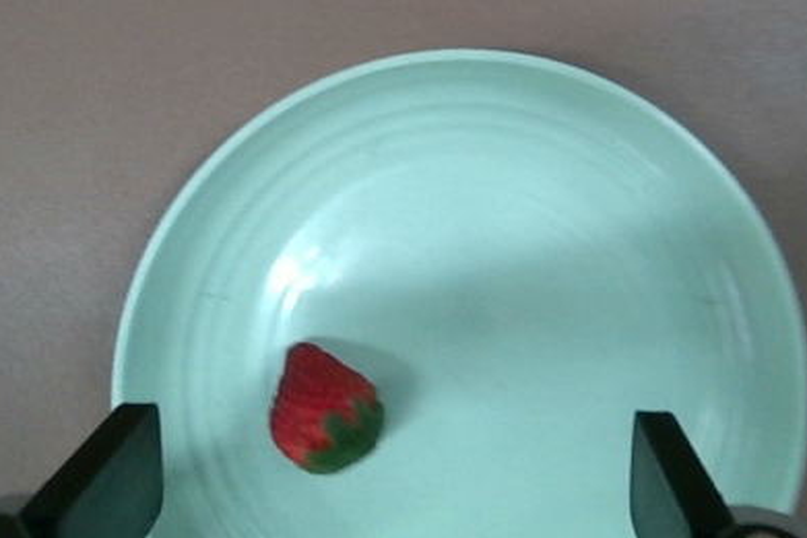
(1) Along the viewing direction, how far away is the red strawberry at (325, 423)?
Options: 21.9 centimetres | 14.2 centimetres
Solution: 21.9 centimetres
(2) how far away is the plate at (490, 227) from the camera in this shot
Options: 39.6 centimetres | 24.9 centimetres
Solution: 24.9 centimetres
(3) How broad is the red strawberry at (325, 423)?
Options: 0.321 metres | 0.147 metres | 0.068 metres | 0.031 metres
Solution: 0.031 metres
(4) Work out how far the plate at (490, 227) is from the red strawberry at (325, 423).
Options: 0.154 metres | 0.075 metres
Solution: 0.075 metres
